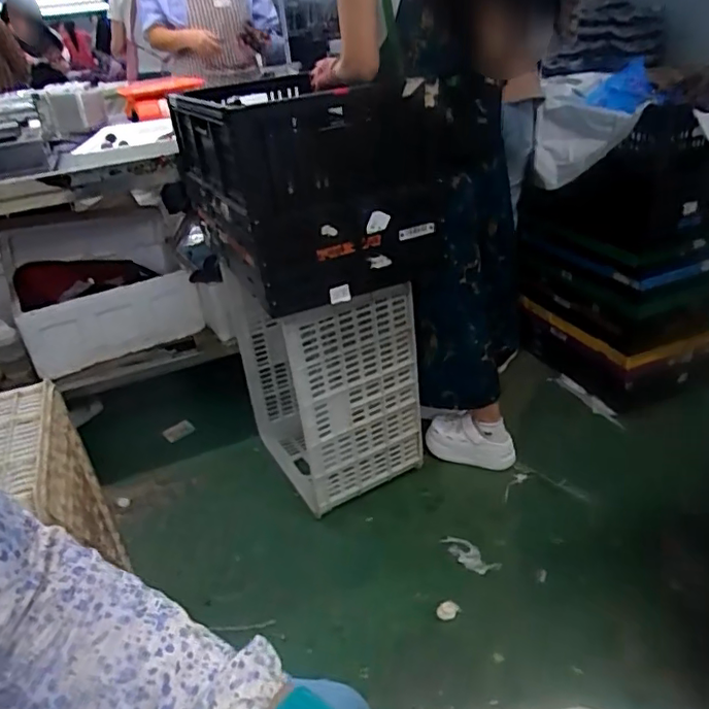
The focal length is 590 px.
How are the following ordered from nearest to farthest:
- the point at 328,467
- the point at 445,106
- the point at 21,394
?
the point at 21,394 < the point at 445,106 < the point at 328,467

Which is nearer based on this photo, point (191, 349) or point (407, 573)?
point (407, 573)

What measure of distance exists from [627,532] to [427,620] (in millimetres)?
527

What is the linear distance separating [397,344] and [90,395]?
1292mm

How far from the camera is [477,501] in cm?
158.4

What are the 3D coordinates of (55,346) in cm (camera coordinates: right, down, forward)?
(-103.0, -2.7, 203.5)

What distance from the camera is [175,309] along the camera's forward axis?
6.962 feet

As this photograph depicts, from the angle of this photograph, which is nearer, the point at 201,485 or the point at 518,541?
the point at 518,541

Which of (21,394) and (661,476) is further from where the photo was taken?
(661,476)

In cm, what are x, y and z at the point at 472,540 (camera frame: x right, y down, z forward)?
(29.4, 46.3, 147.1)

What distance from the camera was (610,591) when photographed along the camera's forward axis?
1.31 meters

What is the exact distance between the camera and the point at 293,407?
6.262 feet

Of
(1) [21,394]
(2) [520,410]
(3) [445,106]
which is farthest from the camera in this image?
(2) [520,410]

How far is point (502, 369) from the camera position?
2142 millimetres

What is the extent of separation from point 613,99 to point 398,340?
133.6 cm

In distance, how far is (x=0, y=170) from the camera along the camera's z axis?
188.4 centimetres

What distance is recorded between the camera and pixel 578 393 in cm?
207.4

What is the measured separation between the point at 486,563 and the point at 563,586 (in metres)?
0.17

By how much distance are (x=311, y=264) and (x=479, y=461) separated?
0.83 meters

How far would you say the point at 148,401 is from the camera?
2245 mm

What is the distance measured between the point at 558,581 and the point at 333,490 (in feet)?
1.97

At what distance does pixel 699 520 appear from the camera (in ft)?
4.53

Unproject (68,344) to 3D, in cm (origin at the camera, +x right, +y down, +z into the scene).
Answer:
(-98.9, -3.4, 204.4)
